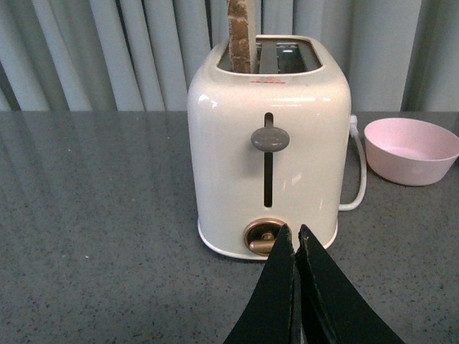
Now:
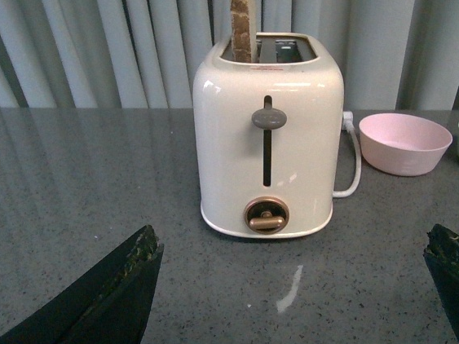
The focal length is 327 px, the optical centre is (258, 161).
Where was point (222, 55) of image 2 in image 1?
[219, 64]
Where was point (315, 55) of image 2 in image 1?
[318, 62]
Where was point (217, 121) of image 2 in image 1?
[213, 138]
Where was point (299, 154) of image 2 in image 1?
[303, 173]
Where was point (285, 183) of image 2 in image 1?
[288, 203]
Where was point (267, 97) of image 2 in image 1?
[267, 114]
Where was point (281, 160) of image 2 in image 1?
[283, 180]
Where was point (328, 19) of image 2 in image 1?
[331, 18]
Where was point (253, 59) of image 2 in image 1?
[252, 67]
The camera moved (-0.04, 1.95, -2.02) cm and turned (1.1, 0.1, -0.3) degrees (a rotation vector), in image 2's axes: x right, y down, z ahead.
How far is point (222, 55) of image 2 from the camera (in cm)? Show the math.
In image 1: (219, 64)
Lens distortion: small
Corrected for the turn = (219, 64) rotated by (-1.1, -0.1, 0.3) degrees = (219, 71)
Disparity in y = 71 - 55 = 16 px
Pixels from centre = 71 - 161 = -90 px
Depth = (focal length × move down - pixels from centre × move ahead) / disparity = (327 × 1.95 - (-90) × (-2.02)) / 16 = (637.65 - 181.8) / 16 = 455.85 / 16 = 28.5 cm
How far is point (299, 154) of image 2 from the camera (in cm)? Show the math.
In image 1: (303, 173)
Lens distortion: small
Corrected for the turn = (303, 173) rotated by (-1.1, -0.1, 0.3) degrees = (302, 180)
Disparity in y = 180 - 154 = 26 px
Pixels from centre = 180 - 161 = 19 px
Depth = (focal length × move down - pixels from centre × move ahead) / disparity = (327 × 1.95 - 19 × (-2.02)) / 26 = (637.65 - (-38.38)) / 26 = 676.03 / 26 = 26.0 cm
